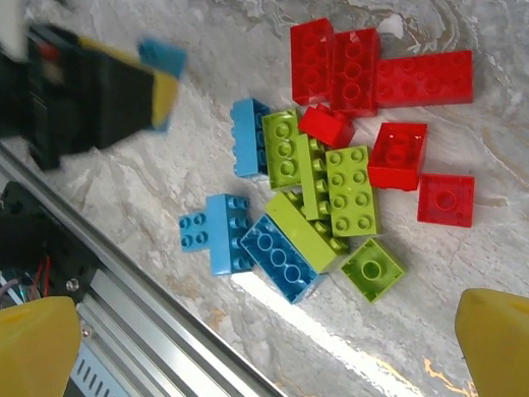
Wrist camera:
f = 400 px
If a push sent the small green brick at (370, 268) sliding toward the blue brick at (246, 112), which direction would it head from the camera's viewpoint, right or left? Left
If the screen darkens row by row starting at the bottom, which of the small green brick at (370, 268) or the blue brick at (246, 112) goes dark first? The small green brick
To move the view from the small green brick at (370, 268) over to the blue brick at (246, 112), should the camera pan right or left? Left
